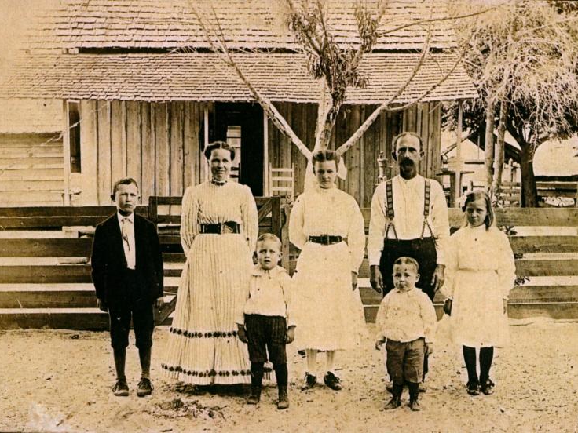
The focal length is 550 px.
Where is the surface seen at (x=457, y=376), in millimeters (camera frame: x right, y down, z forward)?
(1379, 1308, 4520)

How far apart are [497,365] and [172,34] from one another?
7213mm

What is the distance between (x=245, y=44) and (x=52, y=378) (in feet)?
18.5

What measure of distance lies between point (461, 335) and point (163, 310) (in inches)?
111

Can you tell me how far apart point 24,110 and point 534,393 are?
12954mm

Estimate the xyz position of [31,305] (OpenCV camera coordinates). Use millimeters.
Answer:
(-2597, 897, 5620)

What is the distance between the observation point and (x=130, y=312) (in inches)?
160

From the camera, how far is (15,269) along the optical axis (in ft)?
18.4

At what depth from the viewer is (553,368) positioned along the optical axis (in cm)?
469

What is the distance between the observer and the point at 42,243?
18.3 ft

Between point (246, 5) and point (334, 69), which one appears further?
point (246, 5)

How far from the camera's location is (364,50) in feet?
19.7

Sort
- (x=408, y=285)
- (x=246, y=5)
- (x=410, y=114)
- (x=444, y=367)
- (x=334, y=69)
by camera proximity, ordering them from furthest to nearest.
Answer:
(x=410, y=114) > (x=246, y=5) > (x=334, y=69) > (x=444, y=367) > (x=408, y=285)

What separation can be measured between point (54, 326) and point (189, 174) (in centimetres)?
498

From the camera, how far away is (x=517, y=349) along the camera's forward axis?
5.14 meters

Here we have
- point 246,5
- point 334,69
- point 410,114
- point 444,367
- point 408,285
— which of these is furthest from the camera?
point 410,114

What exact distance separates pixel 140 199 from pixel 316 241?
685cm

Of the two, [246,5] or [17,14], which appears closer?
[17,14]

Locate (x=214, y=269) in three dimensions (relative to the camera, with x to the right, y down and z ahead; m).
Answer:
(-0.54, 0.38, 4.03)

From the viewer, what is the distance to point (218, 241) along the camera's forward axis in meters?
4.04

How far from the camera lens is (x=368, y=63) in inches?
374

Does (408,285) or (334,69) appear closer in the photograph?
(408,285)

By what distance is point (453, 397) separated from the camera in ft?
13.4
